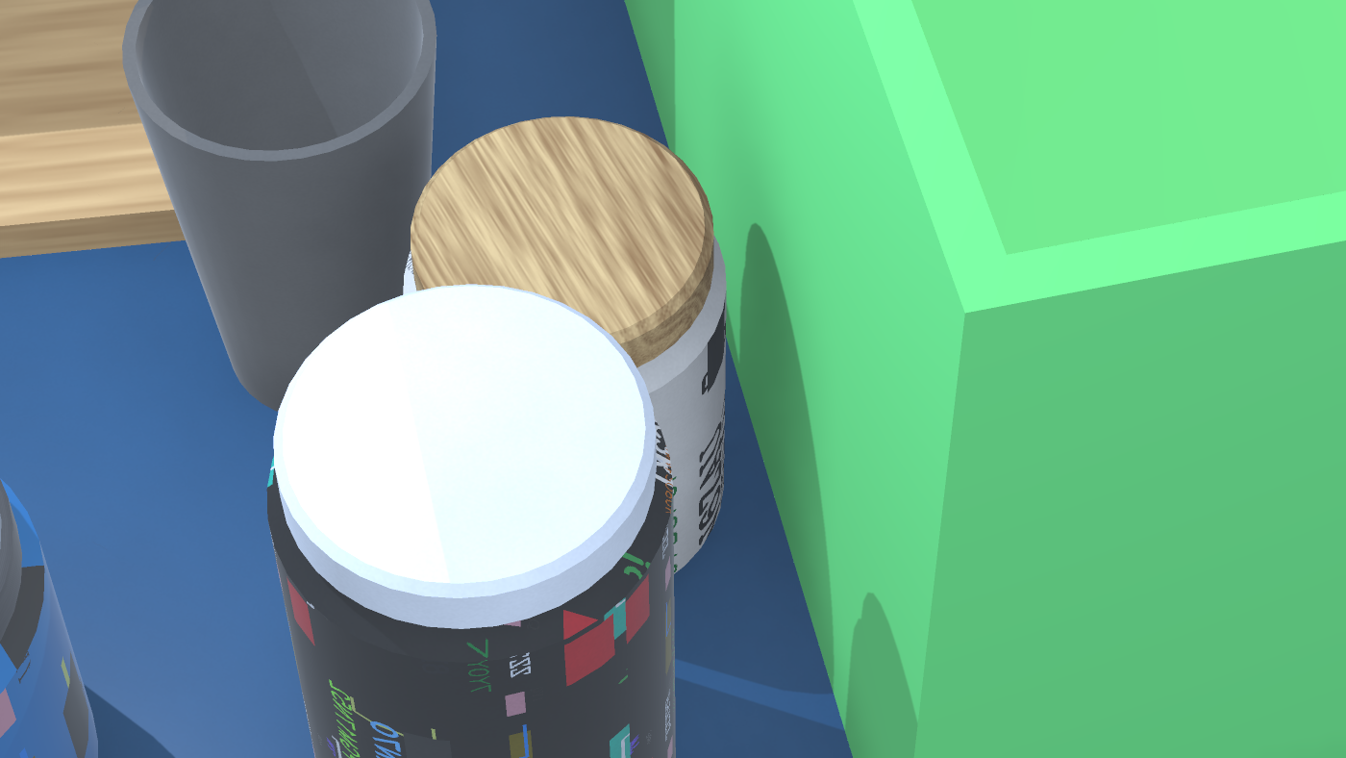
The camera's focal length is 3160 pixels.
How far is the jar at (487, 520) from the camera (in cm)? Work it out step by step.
Real span ~ 8.0 cm
Edges: (268, 523), (672, 519)
Apparent span = sqrt((672 - 268)**2 + (523 - 519)**2) = 404 px
Depth = focal length * real span / apparent span = 3160 * 8.0 / 404 = 62.6 cm
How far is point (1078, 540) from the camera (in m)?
0.60
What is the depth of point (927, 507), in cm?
59.4
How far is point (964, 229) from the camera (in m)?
0.54
